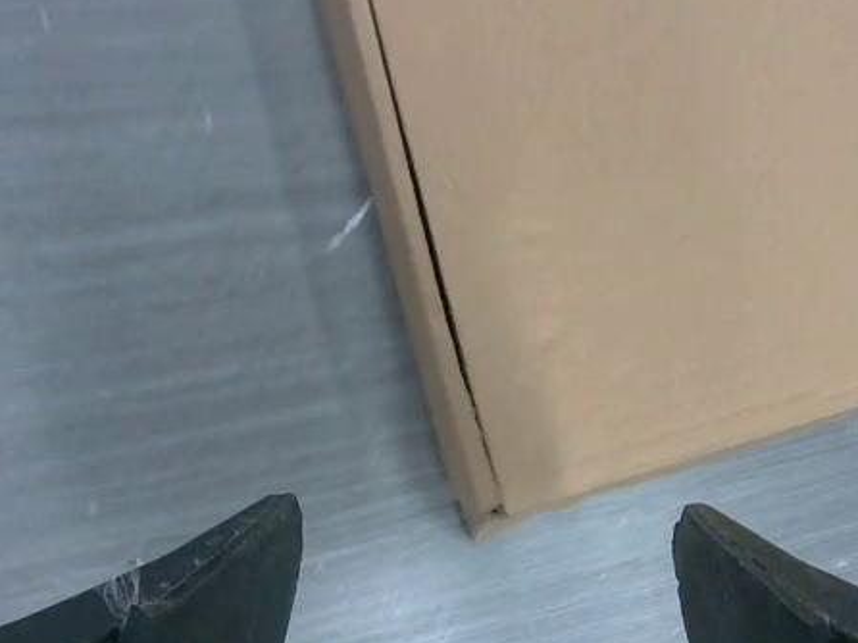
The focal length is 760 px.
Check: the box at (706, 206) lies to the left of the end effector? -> no
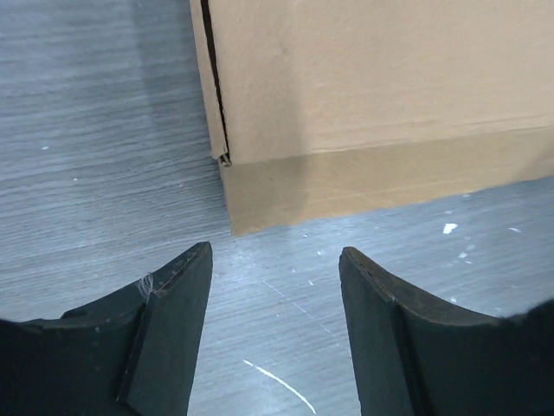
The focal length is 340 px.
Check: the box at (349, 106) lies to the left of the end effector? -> no
